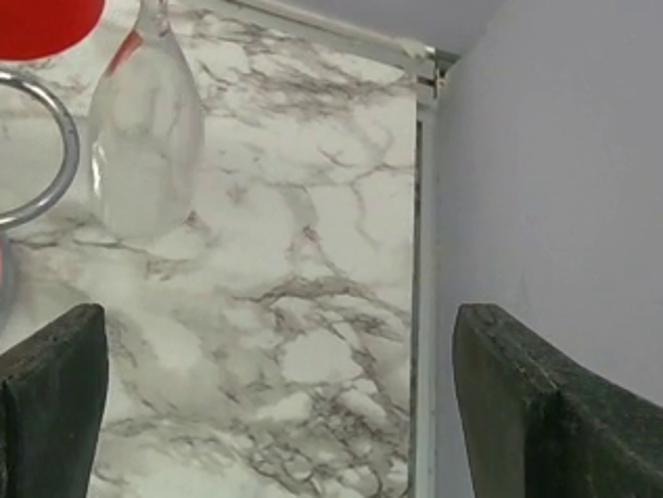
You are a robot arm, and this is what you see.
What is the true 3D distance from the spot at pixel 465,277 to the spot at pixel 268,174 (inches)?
6.9
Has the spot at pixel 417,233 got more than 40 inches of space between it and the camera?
no
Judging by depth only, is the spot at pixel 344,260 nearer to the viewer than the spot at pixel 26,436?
no
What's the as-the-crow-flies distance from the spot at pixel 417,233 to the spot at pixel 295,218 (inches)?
4.0
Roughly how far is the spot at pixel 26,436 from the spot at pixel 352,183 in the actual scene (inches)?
21.5
